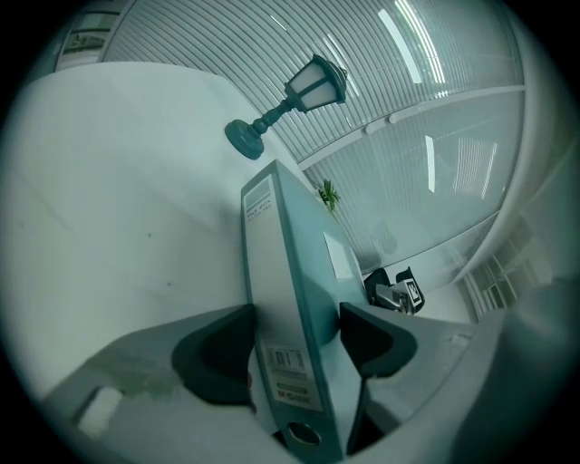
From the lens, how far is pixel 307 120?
0.37 metres

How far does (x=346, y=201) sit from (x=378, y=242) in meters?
0.42

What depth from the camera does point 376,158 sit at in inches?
17.33

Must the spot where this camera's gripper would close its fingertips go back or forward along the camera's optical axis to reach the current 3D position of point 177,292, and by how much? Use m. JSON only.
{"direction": "back", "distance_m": 0.043}

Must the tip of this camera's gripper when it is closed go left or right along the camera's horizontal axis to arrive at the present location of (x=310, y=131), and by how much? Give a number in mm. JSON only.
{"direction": "right", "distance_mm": 53}

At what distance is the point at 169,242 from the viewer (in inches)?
2.86

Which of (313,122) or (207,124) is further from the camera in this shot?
(313,122)

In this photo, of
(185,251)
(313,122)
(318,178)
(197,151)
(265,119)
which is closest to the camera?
(185,251)

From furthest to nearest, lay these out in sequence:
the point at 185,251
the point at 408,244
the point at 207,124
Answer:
the point at 408,244 > the point at 207,124 > the point at 185,251

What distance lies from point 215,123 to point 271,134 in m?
0.25

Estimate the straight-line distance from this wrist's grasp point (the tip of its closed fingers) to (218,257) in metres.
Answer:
0.08

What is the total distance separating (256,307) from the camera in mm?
86

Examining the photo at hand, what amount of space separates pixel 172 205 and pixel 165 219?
0.01m

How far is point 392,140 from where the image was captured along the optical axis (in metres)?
0.38

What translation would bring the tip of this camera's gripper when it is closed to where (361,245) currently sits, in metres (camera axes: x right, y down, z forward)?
(0.439, 0.018, 0.725)

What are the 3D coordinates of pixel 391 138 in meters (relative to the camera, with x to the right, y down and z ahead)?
(0.365, -0.353, 0.374)

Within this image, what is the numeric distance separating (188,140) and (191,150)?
0.02m

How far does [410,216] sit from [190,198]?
930mm

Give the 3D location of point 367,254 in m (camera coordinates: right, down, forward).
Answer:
(0.539, 0.144, 0.906)

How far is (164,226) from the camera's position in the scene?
0.07 metres

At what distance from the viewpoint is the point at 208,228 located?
0.337 ft

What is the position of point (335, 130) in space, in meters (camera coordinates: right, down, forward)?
(0.148, -0.353, 0.391)

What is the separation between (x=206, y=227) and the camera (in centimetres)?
10.1

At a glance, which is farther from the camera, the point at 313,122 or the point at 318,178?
the point at 318,178

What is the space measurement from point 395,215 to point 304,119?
0.65 m

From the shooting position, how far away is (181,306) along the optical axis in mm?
65

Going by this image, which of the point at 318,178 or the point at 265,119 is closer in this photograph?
the point at 265,119
